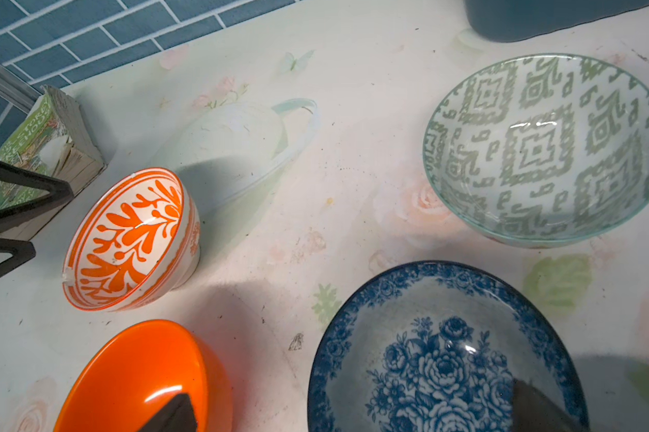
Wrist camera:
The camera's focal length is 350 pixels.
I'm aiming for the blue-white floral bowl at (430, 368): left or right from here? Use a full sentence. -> Compared with the jaws, the blue-white floral bowl at (430, 368) is off to the right.
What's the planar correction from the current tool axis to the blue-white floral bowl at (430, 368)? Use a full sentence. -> To center the blue-white floral bowl at (430, 368) on the tool axis, the gripper moves 2 inches to the right and 3 inches down.
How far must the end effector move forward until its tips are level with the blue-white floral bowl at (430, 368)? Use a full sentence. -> The remaining forward travel before the fingers are even with the blue-white floral bowl at (430, 368) is 3 inches.
